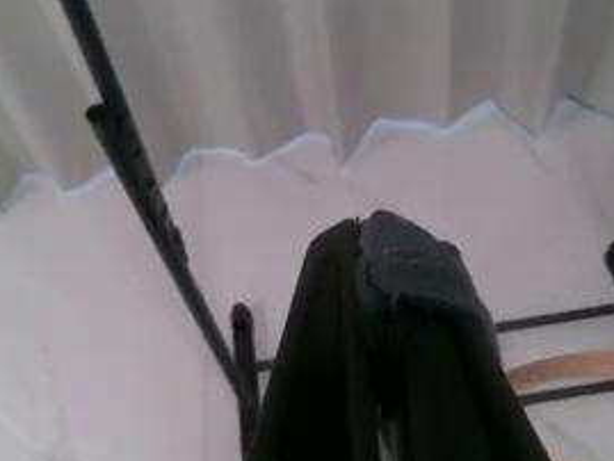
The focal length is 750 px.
**What is the distance between pixel (206, 334) and pixel (21, 92), measured point to point? In feet, please. No need to be exact. Tell me briefly.**
It's about 2 feet.

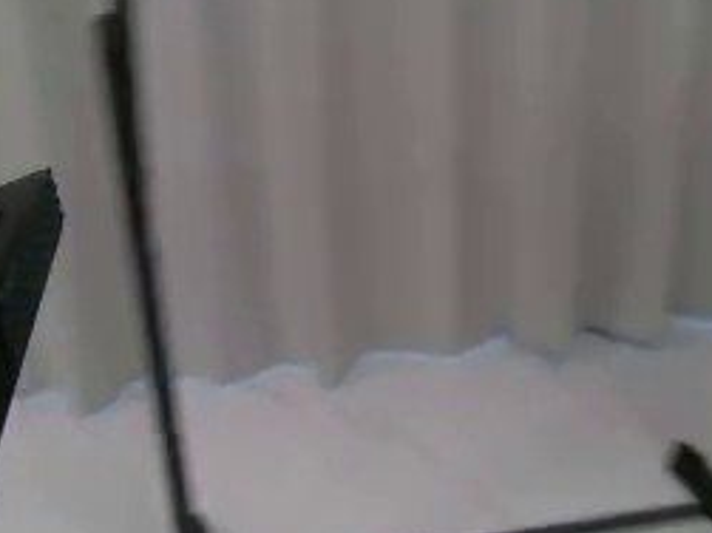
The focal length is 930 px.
**What is the distance between pixel (560, 520) and pixel (78, 123), measured point to point? In feet, please. No need to be exact. Tell me briefly.**
It's about 3 feet.

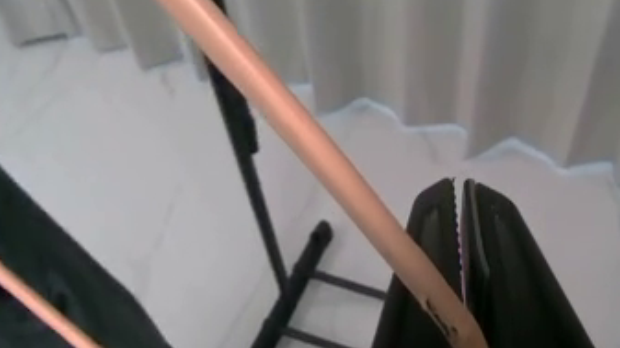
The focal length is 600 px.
**What is the distance between pixel (355, 295) and pixel (560, 21), measured point to point? In feet, please. No need to be exact. Tell me briefly.**
It's about 2 feet.

